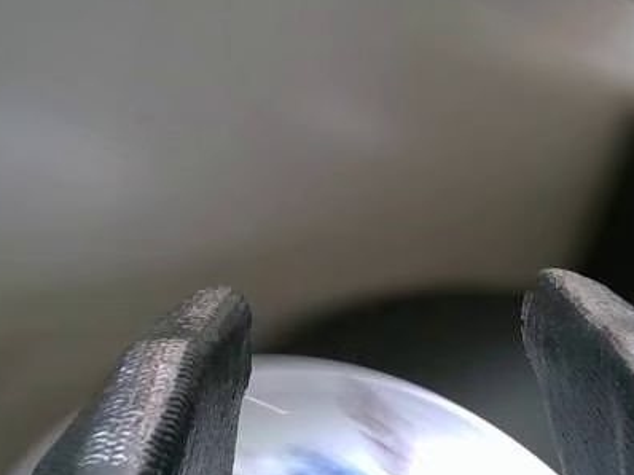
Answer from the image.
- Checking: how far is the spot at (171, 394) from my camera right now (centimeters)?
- 6.7 cm
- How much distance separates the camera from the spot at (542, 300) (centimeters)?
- 9.8 cm
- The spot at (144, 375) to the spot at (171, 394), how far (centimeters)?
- 0.5 cm
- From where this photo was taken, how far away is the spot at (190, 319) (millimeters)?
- 84 mm
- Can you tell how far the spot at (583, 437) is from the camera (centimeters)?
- 8.2 cm
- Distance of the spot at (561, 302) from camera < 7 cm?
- no
